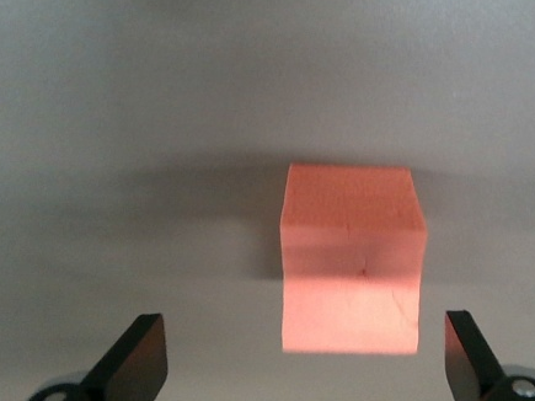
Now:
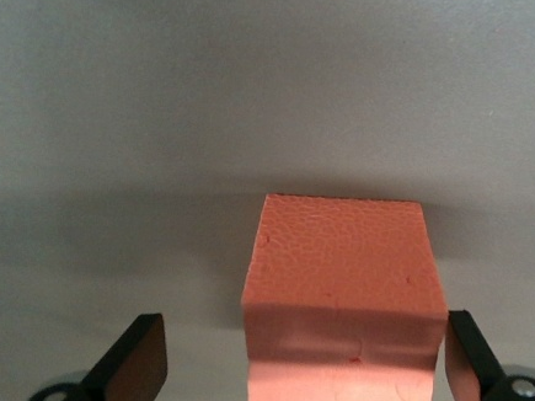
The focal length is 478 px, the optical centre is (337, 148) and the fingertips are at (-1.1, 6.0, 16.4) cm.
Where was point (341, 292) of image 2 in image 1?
[350, 221]
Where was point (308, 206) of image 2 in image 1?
[323, 170]
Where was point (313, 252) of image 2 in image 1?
[328, 199]
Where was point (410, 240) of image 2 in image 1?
[401, 191]
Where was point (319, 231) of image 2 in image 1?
[332, 186]
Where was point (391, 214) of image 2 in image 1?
[387, 175]
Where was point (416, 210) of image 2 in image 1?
[406, 173]
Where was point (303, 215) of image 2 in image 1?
[320, 176]
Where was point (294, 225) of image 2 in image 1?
[314, 182]
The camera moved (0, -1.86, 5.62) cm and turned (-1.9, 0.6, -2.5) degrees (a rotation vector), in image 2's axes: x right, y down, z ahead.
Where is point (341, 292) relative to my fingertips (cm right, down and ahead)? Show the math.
Same point in image 1: (350, 221)
Lens distortion: small
Without the rotation = (350, 221) rotated by (1.9, -0.6, 2.5) degrees = (342, 205)
Parallax in y = 205 - 292 = -87 px
Pixels from centre = 205 - 148 = 57 px
Depth = (focal length · move down - pixels from centre · move ahead) / parallax = (478 · (-1.86) - 57 · 5.62) / (-87) = (-889.08 - 320.34) / (-87) = -1209.42 / (-87) = 13.9 cm
Right of the camera = (x - centre x) · depth / focal length = (341 - 337) · 13.9 / 478 = 0.1 cm
Down from the camera = (y - centre y) · depth / focal length = (292 - 148) · 13.9 / 478 = 4.2 cm
From the fingertips = (right, down, depth) - fingertips = (0.1, 4.2, 13.9) - (-1.1, 6.0, 16.4) = (1.2, -1.8, -2.5) cm
Would the fingertips close on that exact spot? no
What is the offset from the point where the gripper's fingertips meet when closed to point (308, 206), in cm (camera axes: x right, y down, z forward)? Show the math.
Same point in image 1: (323, 170)
Lens distortion: small
Without the rotation = (323, 170) rotated by (1.9, -0.6, 2.5) degrees = (317, 153)
Parallax in y = 153 - 206 = -53 px
Pixels from centre = 153 - 148 = 5 px
Depth = (focal length · move down - pixels from centre · move ahead) / parallax = (478 · (-1.86) - 5 · 5.62) / (-53) = (-889.08 - 28.1) / (-53) = -917.18 / (-53) = 17.3 cm
Right of the camera = (x - centre x) · depth / focal length = (308 - 337) · 17.3 / 478 = -1.0 cm
Down from the camera = (y - centre y) · depth / focal length = (206 - 148) · 17.3 / 478 = 2.1 cm
From the fingertips = (right, down, depth) - fingertips = (-1.0, 2.1, 17.3) - (-1.1, 6.0, 16.4) = (0.1, -3.9, 0.9) cm
Would the fingertips close on that exact spot? no
